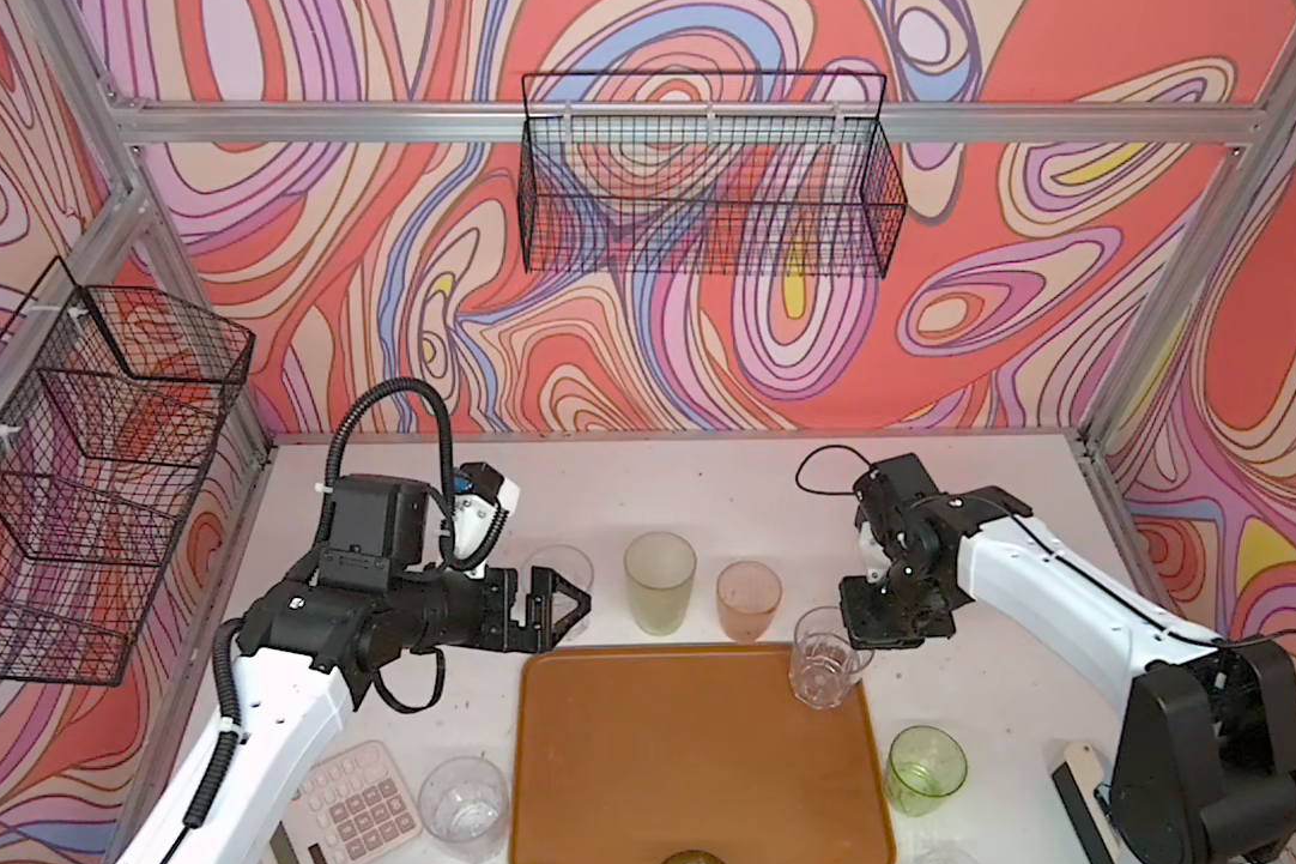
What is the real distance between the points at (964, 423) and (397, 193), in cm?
82.5
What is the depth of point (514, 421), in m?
1.252
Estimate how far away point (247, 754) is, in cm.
47.2
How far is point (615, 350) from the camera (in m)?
1.173
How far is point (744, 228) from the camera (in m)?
1.038
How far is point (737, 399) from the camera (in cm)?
123.6
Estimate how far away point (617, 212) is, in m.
1.020
